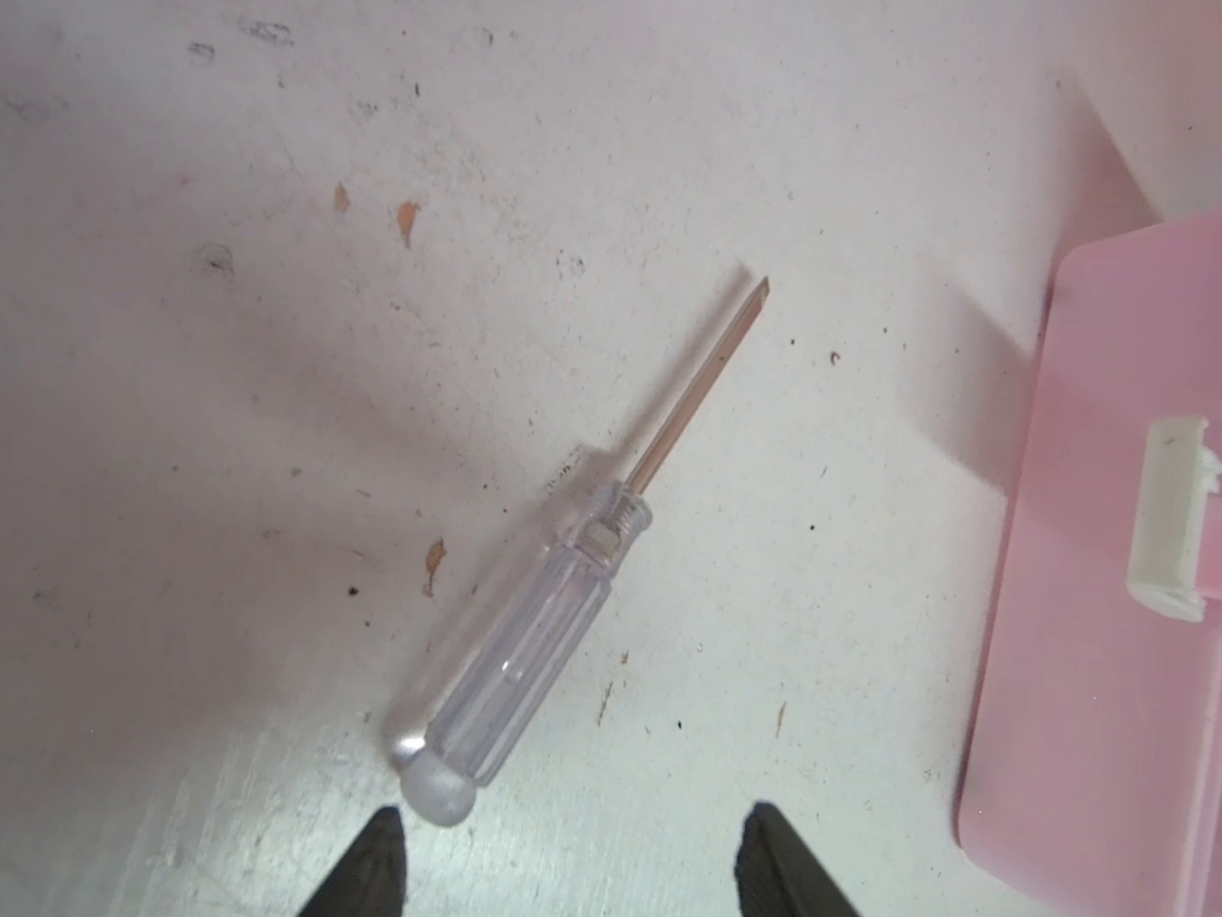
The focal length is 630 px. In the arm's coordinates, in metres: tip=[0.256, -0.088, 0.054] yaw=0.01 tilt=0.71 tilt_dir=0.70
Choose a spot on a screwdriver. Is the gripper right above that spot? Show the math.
Screwdriver: pixel (478, 724)
Where the gripper would land: (441, 742)
Error right in the picture ~ 0.009 m
Error up in the picture ~ 0.002 m
Picture right, in the arm's axes = (cos(yaw), sin(yaw)) = (cos(0.01), sin(0.01)) = (1.000, 0.010)
Picture up, in the arm's axes = (-sin(yaw), cos(yaw)) = (-0.010, 1.000)
Move = error right * picture right + error up * picture up = 0.009 * (1.000, 0.010) + 0.002 * (-0.010, 1.000) = (0.009, 0.002) m
Goal = tip + move = (0.256, -0.088) + (0.009, 0.002) = (0.265, -0.086) m
Length of the move = sqrt(0.009**2 + 0.002**2) = 0.009 m
Lined up (within 0.02 m)? 0.009 < 0.02, so yes
